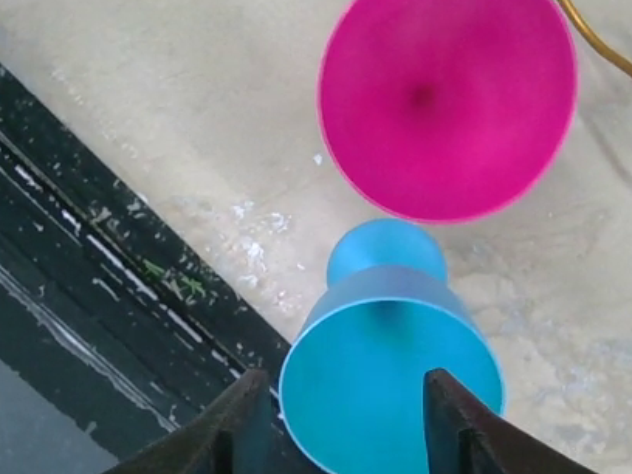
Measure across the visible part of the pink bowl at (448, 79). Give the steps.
Actual size ~ 8.3 cm
Edges: (319, 89), (575, 89)
Size in pixels = 575 - 319 = 256 px
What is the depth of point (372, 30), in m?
0.219
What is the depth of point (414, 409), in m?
0.285
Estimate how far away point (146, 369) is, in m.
0.410
